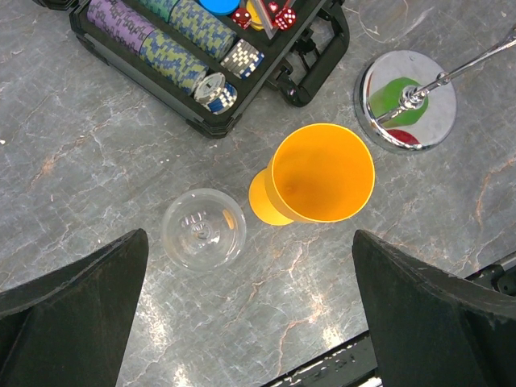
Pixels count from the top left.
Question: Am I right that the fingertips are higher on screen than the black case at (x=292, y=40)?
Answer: No.

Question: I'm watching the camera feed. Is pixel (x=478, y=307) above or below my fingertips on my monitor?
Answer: Below.

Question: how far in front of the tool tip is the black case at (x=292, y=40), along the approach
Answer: 31.7cm.

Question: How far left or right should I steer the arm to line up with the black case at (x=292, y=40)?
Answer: 4.6cm right.

